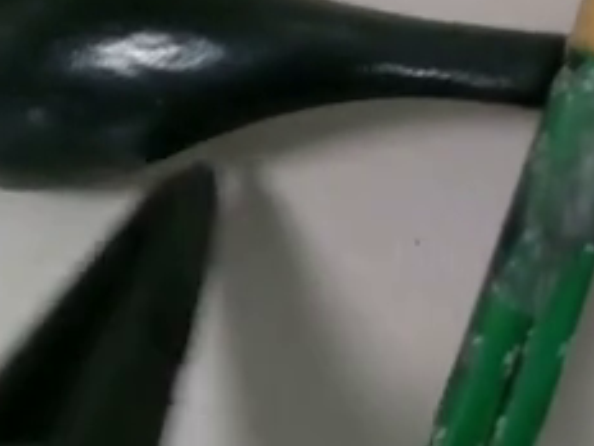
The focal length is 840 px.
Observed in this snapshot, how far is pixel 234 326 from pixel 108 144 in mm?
35

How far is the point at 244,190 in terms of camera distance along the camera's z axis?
0.451 ft

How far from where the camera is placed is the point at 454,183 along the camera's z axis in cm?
13.0

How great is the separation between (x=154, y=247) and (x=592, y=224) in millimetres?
55

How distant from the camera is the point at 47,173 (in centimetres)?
12.9

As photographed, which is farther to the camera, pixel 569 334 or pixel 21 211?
pixel 21 211

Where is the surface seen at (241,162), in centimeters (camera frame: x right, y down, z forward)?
(-0.8, -1.0, 13.8)

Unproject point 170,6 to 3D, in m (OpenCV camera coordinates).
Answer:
(-0.017, -0.029, 0.118)

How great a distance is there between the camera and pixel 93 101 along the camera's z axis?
120 millimetres

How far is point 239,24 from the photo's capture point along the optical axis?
0.116 metres

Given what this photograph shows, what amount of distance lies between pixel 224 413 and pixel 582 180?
68 mm

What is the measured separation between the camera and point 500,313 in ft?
0.348

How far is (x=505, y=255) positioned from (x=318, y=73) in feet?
0.117

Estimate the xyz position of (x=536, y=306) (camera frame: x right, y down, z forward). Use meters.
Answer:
(0.031, 0.011, 0.105)

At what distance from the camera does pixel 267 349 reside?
0.136 m

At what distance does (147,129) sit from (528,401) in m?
0.064

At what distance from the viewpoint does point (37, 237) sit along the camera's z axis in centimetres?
14.5

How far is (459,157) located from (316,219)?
0.98 inches

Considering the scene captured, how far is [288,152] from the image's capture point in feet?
0.447
